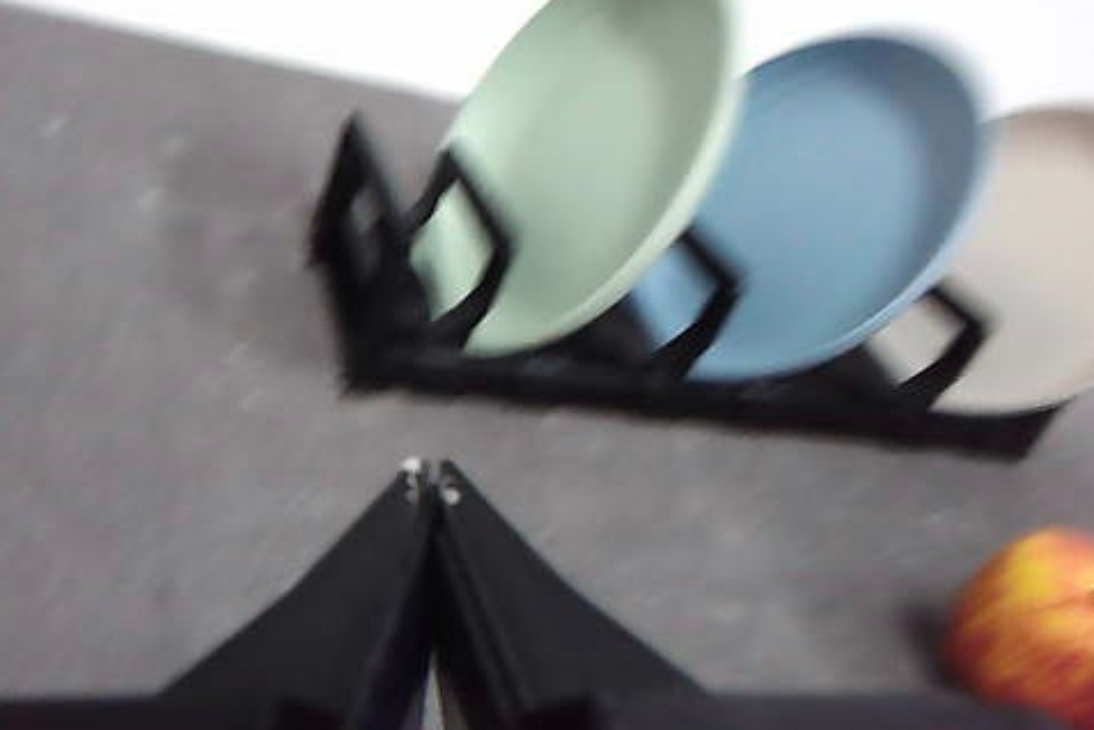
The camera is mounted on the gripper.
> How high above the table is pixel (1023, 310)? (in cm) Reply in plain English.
It's 7.3 centimeters up.
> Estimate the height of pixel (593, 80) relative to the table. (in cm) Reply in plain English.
It's 12.3 centimeters up.
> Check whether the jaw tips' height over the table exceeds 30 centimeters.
no
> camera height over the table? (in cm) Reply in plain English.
The camera is at 24.2 centimeters.
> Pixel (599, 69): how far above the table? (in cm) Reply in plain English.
Its height is 12.8 centimeters.
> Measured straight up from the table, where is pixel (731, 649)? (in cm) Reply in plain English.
Its height is 0.0 centimeters.
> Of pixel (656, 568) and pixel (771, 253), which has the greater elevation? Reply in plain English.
It's pixel (771, 253).
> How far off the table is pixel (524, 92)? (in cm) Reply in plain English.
It's 10.0 centimeters up.
